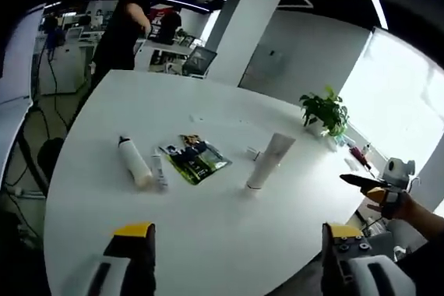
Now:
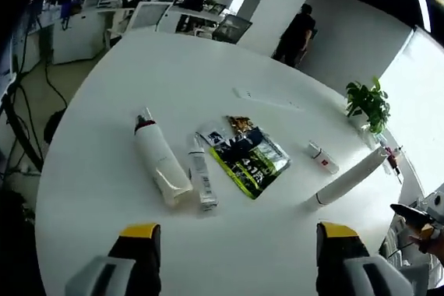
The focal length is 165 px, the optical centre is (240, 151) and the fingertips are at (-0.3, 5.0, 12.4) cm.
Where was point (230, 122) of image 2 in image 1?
[183, 139]
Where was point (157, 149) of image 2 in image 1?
[131, 153]
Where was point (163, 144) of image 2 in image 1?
[136, 152]
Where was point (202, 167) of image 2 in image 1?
[158, 164]
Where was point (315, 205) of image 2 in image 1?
[247, 190]
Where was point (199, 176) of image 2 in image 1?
[156, 169]
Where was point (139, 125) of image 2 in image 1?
[121, 141]
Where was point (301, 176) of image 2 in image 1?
[239, 171]
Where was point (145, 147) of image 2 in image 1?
[124, 153]
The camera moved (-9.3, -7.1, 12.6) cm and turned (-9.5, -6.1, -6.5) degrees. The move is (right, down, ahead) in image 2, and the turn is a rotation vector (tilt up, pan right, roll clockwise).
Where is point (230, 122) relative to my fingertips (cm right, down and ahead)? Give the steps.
Match in image 1: (183, 139)
Lens distortion: too large to triangulate
Estimated depth ≈ 35.9 cm
Right of the camera = (x - centre x) · depth / focal length = (230 - 240) · 35.9 / 165 = -2.2 cm
Down from the camera = (y - centre y) · depth / focal length = (122 - 151) · 35.9 / 165 = -6.3 cm
Offset = (right, down, depth) - fingertips = (-2.2, -6.3, 35.9) - (-0.3, 5.0, 12.4) = (-1.9, -11.3, 23.5) cm
Would the fingertips close on that exact spot? no
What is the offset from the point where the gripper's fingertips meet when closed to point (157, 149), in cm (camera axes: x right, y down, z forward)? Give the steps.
Match in image 1: (131, 153)
Lens distortion: large, but it mostly cancels out here
With the camera's turn undone = (131, 153) rotated by (9.5, 6.1, 6.5) degrees = (155, 115)
Shift in y = 115 - 149 = -34 px
Pixels from centre = 115 - 151 = -36 px
Depth = (focal length · move down - pixels from centre · move ahead) / shift = (165 · (-7.1) - (-36) · 12.6) / (-34) = (-1171.5 - (-453.6)) / (-34) = -717.9 / (-34) = 21.1 cm
Right of the camera ≈ -11.7 cm
Down from the camera ≈ -0.3 cm
Offset = (right, down, depth) - fingertips = (-11.7, -0.3, 21.1) - (-0.3, 5.0, 12.4) = (-11.4, -5.3, 8.7) cm
Would the fingertips close on that exact spot? no
